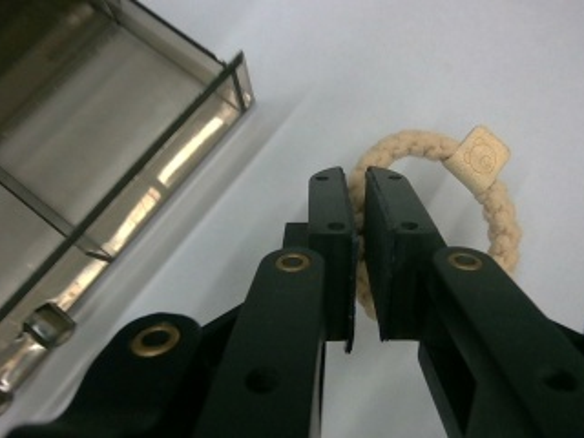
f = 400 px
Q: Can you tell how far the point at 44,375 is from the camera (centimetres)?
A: Somewhere near 14.0 centimetres.
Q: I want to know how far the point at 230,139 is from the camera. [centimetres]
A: About 15.8 centimetres from the camera.
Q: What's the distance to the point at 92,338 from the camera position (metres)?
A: 0.142 metres.
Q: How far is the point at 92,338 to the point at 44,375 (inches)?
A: approx 0.7 inches
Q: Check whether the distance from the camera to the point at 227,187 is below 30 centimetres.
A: Yes
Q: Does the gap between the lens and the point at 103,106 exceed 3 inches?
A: Yes
